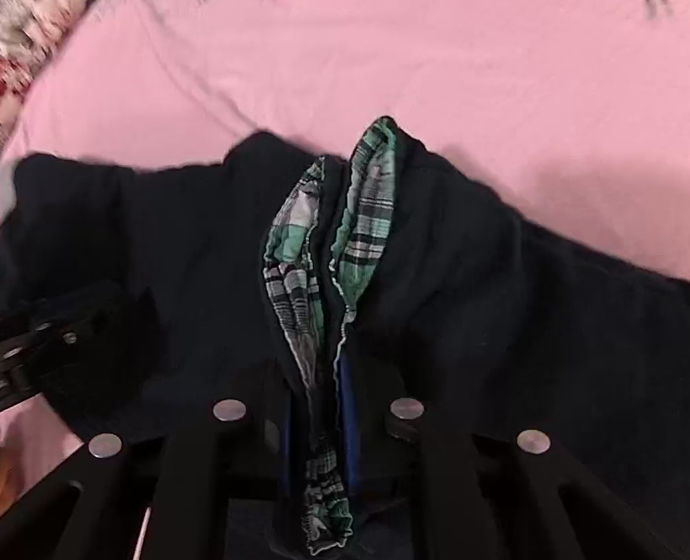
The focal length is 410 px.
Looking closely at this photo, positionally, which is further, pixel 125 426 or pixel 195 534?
pixel 125 426

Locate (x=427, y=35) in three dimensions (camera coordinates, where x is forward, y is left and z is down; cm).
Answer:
(19.8, -4.9, -13.5)

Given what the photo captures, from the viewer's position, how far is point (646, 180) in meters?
0.147

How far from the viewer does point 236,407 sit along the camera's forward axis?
0.082 metres

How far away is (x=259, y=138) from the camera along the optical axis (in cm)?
19.0

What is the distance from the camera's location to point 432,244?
124 millimetres

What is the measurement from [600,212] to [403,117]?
0.106 metres

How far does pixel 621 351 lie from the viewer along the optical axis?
0.130m

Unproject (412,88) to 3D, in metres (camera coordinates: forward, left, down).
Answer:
(0.195, -0.036, -0.098)

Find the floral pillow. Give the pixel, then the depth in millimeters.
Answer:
(11,12), 277 millimeters

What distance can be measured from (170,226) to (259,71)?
11.6cm

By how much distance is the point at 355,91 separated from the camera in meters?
0.205

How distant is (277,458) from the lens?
0.074 m

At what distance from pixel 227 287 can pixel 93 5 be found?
0.449 meters

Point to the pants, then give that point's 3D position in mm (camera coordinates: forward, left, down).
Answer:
(559,313), at (138, -79, 14)

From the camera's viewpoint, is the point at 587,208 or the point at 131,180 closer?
the point at 587,208

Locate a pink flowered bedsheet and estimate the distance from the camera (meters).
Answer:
[458,59], 0.189 meters

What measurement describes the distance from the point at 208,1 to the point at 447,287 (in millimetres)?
307

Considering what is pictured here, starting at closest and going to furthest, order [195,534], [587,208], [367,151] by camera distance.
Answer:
[195,534]
[367,151]
[587,208]

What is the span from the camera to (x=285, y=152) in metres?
0.184
